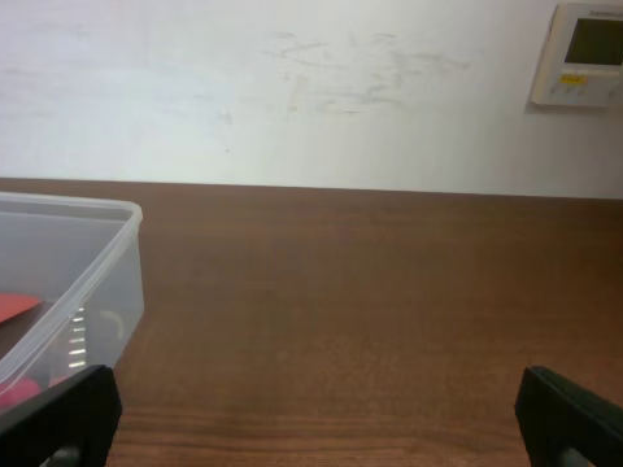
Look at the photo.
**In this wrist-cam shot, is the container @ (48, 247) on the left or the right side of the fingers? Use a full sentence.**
Relative to my fingers, the container @ (48, 247) is on my left.

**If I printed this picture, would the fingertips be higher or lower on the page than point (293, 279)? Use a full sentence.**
The fingertips are lower in the picture.

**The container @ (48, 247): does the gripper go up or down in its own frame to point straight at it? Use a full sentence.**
In the end effector's frame, pointing straight at the container @ (48, 247) requires the gripper to move down.

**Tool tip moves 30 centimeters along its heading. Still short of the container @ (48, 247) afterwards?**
No

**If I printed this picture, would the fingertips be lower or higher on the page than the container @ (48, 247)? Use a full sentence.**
In the picture, the fingertips appear lower than the container @ (48, 247).

